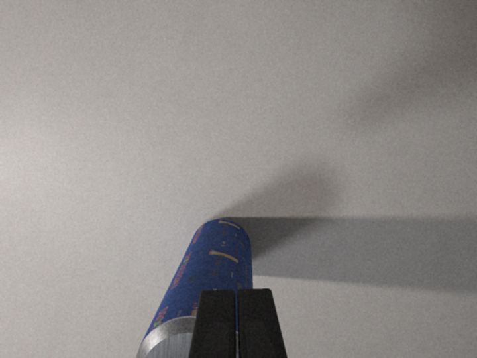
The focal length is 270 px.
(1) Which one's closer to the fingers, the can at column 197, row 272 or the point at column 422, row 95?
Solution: the can at column 197, row 272
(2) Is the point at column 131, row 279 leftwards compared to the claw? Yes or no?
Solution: yes
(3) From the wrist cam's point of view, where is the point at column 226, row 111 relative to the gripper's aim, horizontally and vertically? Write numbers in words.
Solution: five millimetres left, then sixty-three millimetres up
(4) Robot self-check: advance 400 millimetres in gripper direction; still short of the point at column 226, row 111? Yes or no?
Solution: no
